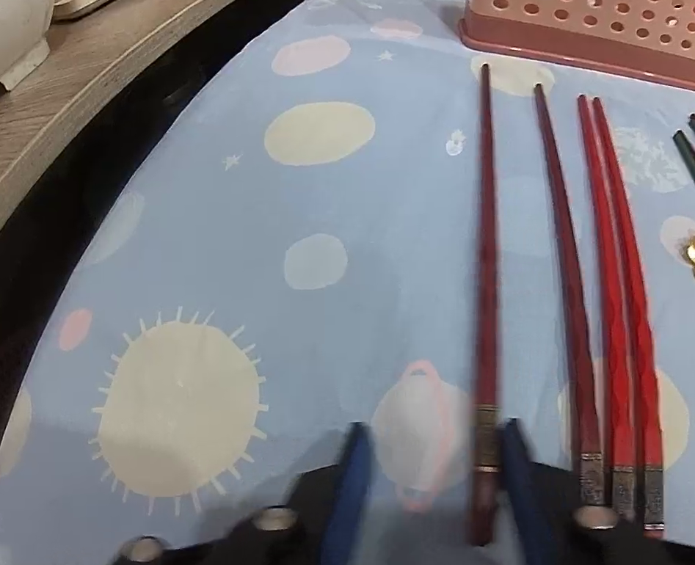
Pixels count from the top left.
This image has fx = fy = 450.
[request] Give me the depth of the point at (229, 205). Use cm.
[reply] approx. 18.8 cm
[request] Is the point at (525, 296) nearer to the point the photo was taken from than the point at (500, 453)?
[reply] no
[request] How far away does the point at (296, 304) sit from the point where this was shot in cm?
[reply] approx. 15.4 cm
